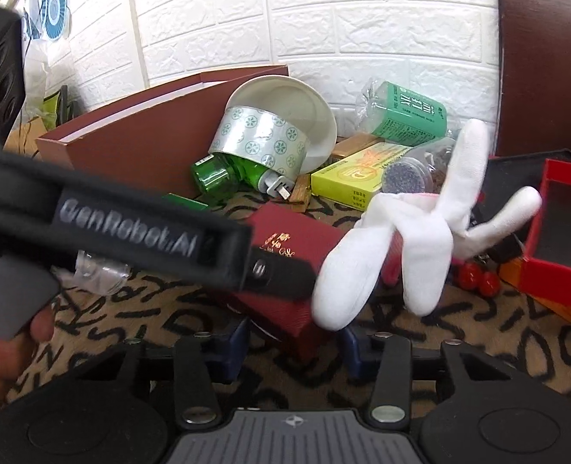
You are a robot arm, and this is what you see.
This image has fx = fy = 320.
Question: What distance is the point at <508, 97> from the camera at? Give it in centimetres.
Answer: Around 28.9 cm.

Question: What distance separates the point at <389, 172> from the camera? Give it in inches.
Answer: Around 9.2 in.

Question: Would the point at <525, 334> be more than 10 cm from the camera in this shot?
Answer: Yep.

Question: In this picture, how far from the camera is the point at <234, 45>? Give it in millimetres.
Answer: Around 459 mm.

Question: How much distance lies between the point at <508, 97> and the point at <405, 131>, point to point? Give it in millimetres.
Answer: Around 146 mm.

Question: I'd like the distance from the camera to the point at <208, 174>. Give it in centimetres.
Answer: Around 28.6 cm.

